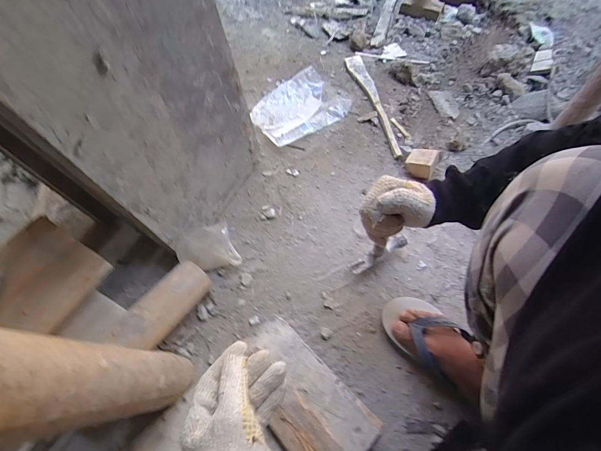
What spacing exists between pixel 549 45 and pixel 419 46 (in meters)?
0.371

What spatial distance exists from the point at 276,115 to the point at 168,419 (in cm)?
68.9

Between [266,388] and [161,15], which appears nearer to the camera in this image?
[266,388]

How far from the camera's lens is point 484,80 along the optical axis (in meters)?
0.843

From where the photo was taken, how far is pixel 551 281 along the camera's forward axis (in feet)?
0.857

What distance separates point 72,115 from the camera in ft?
1.092

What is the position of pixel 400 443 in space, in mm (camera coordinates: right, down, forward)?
(158, 343, 484)

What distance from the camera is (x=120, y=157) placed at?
399 millimetres

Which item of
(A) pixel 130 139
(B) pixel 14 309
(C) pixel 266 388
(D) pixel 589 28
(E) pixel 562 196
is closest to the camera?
(E) pixel 562 196

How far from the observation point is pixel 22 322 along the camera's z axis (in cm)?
43.8

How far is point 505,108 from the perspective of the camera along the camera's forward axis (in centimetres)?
80.6

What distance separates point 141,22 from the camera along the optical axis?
1.190ft

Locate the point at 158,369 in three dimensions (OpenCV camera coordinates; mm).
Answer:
(-178, 181, 386)

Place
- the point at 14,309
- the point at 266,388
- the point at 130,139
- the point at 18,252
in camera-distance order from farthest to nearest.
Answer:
1. the point at 18,252
2. the point at 14,309
3. the point at 130,139
4. the point at 266,388

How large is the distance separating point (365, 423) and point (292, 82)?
80.5cm

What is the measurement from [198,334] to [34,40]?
452 mm

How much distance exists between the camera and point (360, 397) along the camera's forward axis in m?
0.510

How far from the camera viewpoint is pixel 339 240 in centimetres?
65.1

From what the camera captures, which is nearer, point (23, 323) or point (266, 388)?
point (266, 388)

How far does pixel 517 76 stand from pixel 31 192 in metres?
1.221

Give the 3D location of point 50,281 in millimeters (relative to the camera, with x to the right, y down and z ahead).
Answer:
(-387, 86, 477)

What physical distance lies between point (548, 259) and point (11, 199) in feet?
3.066

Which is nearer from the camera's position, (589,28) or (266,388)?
(266,388)
